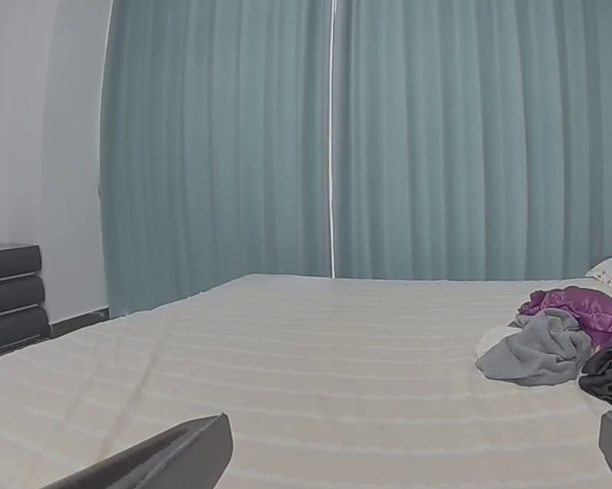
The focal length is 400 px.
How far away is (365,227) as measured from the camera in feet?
6.550

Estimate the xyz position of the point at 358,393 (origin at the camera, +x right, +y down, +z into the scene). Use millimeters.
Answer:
(82, 256, 665)

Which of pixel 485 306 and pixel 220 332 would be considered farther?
pixel 485 306

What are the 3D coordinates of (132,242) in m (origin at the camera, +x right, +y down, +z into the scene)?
(-1.124, -0.010, 2.582)

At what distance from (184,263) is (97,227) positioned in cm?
73.6

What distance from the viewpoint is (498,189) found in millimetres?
1733

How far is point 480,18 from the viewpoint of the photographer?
1.679m

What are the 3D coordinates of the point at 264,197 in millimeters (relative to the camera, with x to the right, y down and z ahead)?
(-226, -251, 2191)

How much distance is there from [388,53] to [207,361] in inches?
66.68

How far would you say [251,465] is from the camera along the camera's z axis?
1.599 feet

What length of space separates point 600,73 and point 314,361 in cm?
188.8

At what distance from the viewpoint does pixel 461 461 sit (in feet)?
1.459

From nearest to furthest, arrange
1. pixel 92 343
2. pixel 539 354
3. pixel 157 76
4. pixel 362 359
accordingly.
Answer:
pixel 539 354 → pixel 362 359 → pixel 92 343 → pixel 157 76

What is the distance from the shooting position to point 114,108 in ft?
8.364

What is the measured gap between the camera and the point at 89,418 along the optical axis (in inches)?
23.83

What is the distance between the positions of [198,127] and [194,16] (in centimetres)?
70.7

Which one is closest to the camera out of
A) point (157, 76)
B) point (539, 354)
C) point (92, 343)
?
point (539, 354)

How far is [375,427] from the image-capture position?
55.4 cm

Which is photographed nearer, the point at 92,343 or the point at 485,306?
the point at 92,343

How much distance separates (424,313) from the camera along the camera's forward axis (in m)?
1.130

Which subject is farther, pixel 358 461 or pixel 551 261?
pixel 551 261

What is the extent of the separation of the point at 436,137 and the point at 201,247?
145.6cm

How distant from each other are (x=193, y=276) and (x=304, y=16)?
5.247 feet
